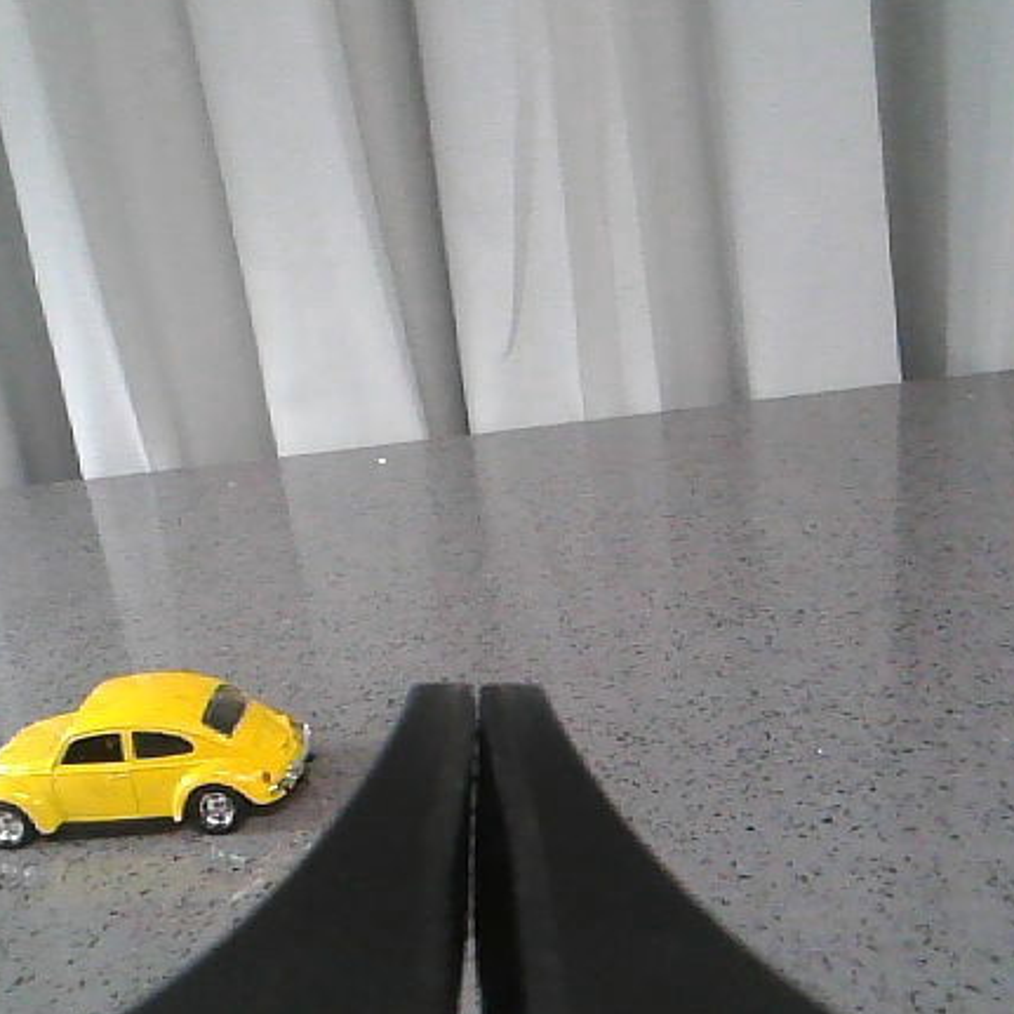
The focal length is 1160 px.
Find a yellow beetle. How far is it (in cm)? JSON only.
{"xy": [161, 744], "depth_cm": 36.5}
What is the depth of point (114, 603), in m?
0.560
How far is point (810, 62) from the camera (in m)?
0.668
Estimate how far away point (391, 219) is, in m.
0.731
